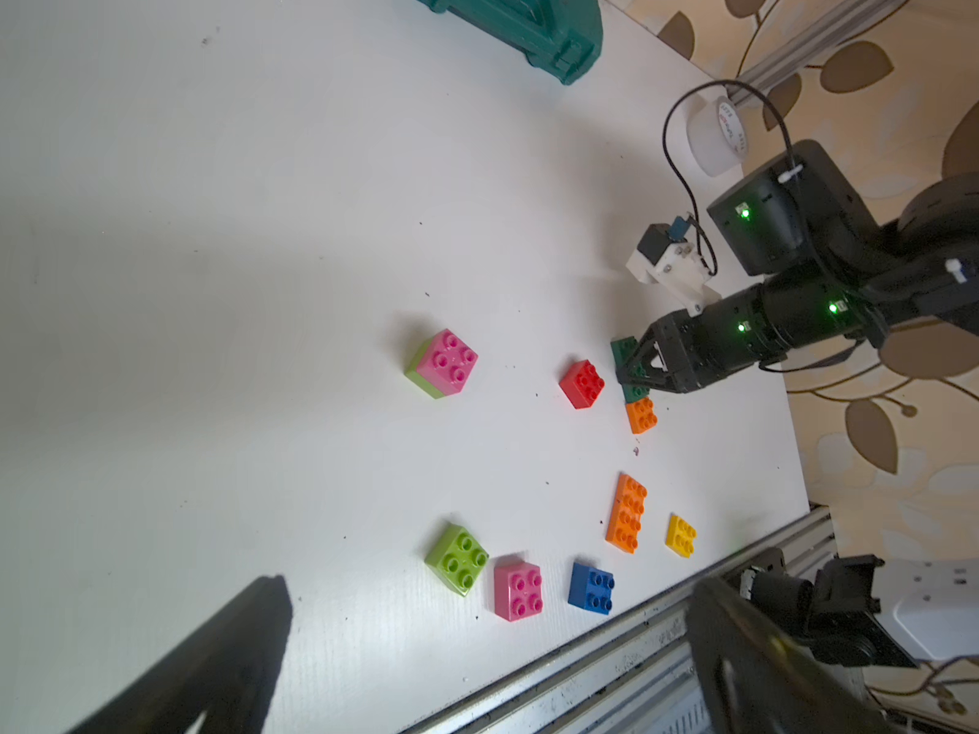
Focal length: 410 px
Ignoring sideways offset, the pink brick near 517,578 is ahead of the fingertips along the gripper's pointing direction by 14.4 cm.
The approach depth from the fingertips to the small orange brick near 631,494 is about 24.6 cm.
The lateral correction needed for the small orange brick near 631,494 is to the right.
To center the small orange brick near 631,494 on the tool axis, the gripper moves 14.4 cm to the right and 20.0 cm down.
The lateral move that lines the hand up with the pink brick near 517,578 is 2.3 cm to the right.
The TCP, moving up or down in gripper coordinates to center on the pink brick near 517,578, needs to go 18.2 cm down.
